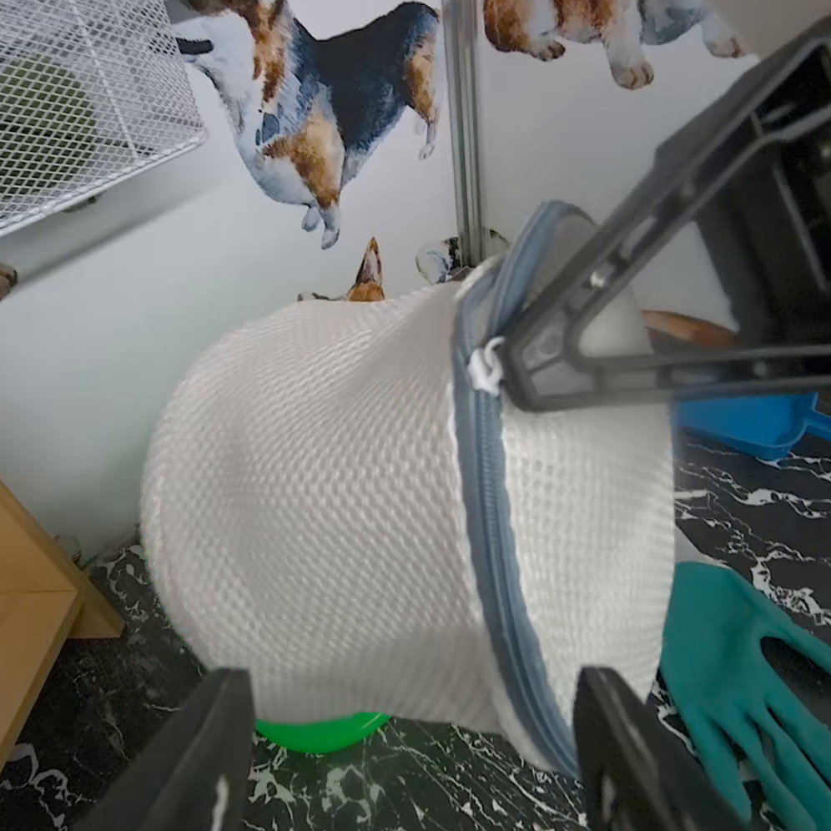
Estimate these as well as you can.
What's the vertical misalignment between the gripper heading and the grey zipper @ (486, 499), seen in the wrist cam in millimeters? A rough figure will do.
Up 11 millimetres.
How far in front of the tool tip does the grey zipper @ (486, 499) sit along the gripper's pointing direction, ignoring sideways offset in millimeters? A rough figure will do.
37 millimetres.
Would a move to the left bring the gripper in line with the grey zipper @ (486, 499)?
No.
